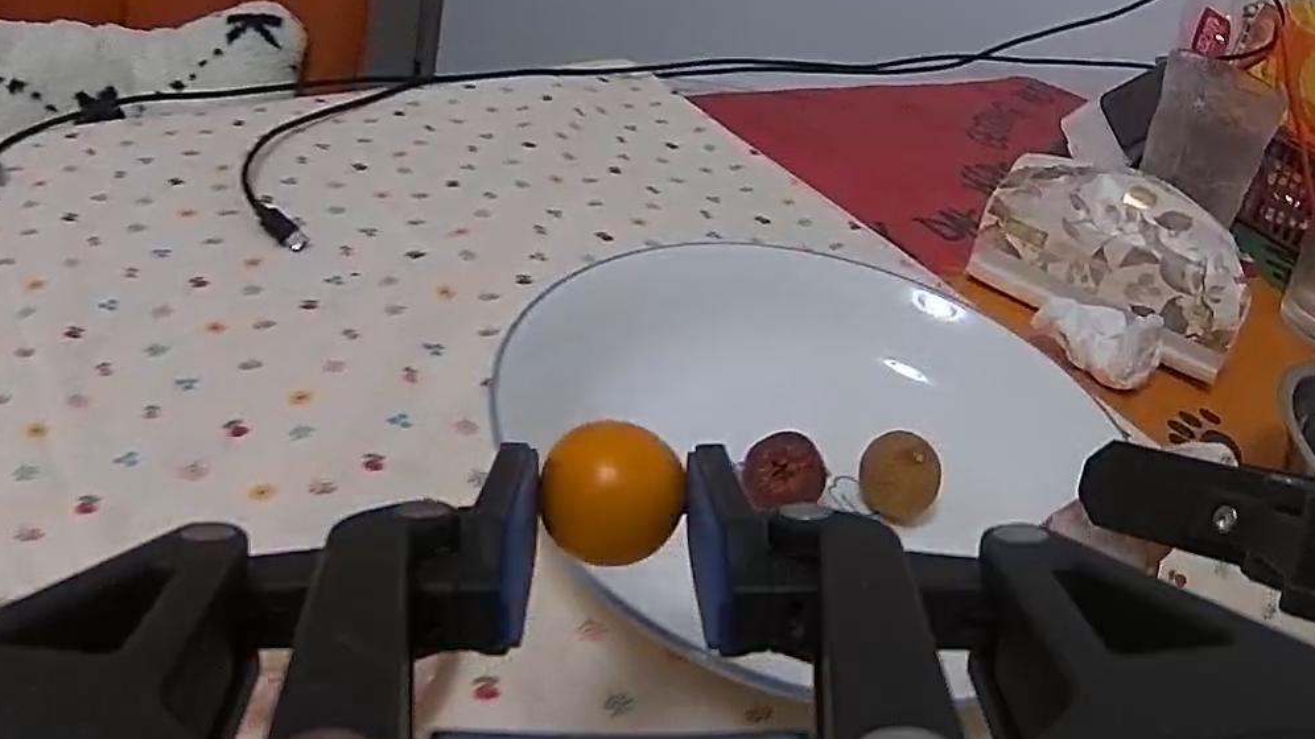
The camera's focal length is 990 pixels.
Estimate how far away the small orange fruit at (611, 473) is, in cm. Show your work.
True size ≈ 2.2 cm
Endpoints: (611, 421), (611, 565)
Apparent size = 565 − 421 = 144 px
Depth = focal length × true size / apparent size = 990 × 2.2 / 144 = 15.1 cm
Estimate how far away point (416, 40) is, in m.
1.908
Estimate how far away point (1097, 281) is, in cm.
42.8
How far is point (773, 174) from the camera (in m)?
0.527
